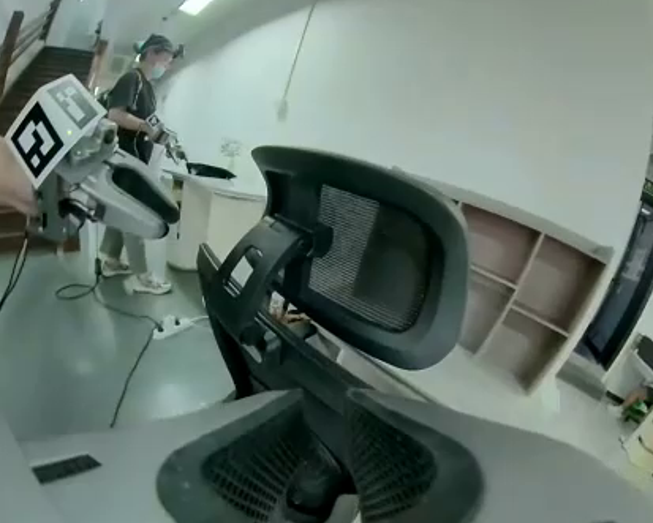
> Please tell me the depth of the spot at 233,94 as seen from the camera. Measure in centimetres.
About 212.7 centimetres.
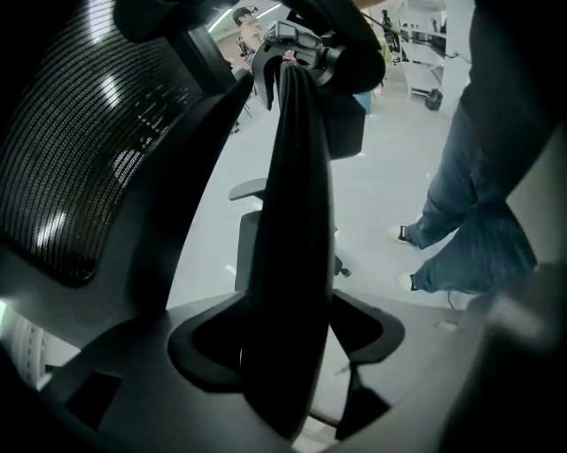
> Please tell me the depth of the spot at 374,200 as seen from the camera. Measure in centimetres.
About 99.1 centimetres.
